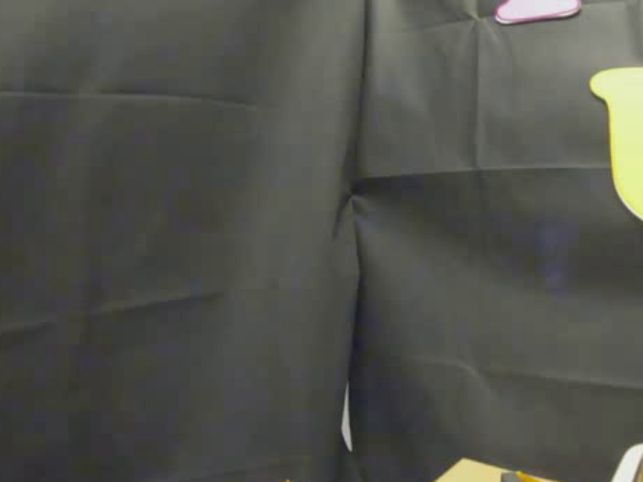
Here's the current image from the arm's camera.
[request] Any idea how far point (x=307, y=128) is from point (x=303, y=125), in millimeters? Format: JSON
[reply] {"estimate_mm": 9}
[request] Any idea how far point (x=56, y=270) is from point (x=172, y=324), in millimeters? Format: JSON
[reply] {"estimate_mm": 186}
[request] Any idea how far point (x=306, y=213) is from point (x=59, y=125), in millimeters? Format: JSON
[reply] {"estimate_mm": 415}
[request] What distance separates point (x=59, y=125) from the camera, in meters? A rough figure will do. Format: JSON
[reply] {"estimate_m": 0.51}
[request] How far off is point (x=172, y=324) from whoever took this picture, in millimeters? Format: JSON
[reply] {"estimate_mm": 585}
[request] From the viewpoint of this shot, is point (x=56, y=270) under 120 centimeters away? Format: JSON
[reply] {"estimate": true}
